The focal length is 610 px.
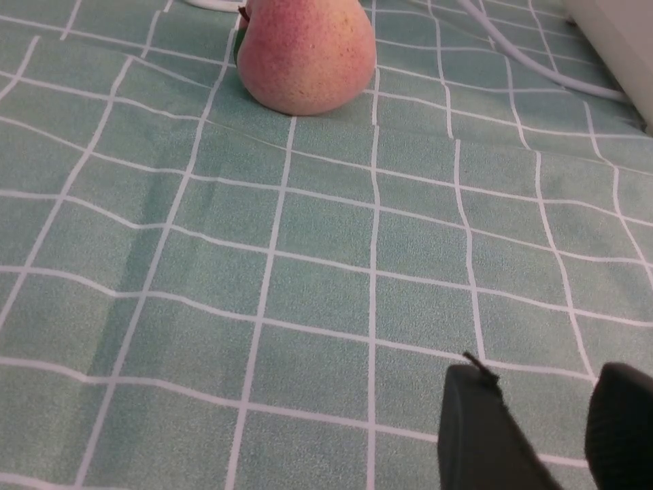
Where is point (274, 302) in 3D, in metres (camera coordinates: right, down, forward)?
(-0.021, 0.023, 0.247)

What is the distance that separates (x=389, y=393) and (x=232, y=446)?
6.4cm

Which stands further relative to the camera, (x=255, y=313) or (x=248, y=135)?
(x=248, y=135)

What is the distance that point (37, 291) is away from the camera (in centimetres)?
21.9

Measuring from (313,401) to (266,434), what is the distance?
23 millimetres

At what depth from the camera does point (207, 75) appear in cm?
35.0

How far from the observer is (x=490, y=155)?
373 millimetres

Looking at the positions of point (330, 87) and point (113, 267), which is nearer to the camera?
point (113, 267)

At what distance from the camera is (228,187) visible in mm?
288

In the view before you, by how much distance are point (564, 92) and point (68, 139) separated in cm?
33.0

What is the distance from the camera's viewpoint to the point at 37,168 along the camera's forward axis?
0.861ft

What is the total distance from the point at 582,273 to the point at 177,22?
27.8 cm

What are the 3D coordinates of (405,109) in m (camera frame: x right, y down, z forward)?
(0.049, -0.084, 0.385)

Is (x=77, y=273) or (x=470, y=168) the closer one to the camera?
(x=77, y=273)

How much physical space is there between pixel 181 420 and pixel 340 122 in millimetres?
207

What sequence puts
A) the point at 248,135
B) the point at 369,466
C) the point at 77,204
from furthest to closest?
the point at 248,135, the point at 77,204, the point at 369,466

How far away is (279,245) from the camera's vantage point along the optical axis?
27.0cm

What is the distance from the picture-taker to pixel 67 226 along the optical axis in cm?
24.5

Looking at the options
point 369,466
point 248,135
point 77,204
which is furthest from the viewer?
point 248,135

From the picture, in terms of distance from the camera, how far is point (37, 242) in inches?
9.22

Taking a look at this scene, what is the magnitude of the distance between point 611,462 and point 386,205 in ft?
0.690

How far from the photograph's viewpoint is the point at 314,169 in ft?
1.036

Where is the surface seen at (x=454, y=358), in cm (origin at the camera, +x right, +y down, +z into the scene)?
(5.2, 4.7, 25.4)
